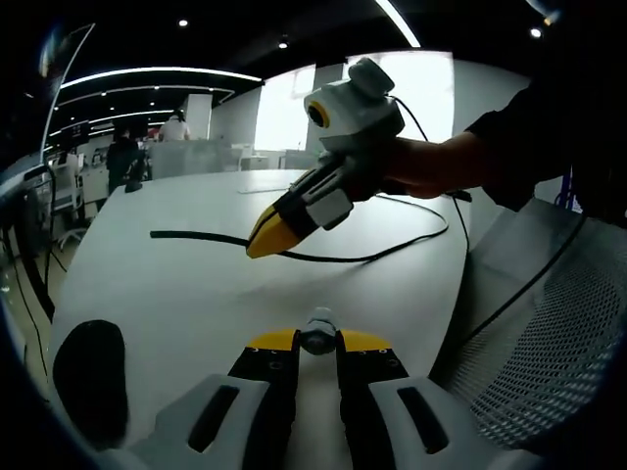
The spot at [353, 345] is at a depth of 3.5 inches.
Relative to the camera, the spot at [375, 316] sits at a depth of 7.1 inches.
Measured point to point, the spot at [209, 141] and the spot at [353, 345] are 52.3 inches apart.
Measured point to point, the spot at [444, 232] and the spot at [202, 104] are 270.4 inches apart.
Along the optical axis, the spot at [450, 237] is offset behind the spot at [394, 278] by 7.4 inches.
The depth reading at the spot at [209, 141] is 40.9 inches.
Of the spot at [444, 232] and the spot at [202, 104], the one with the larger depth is the spot at [202, 104].
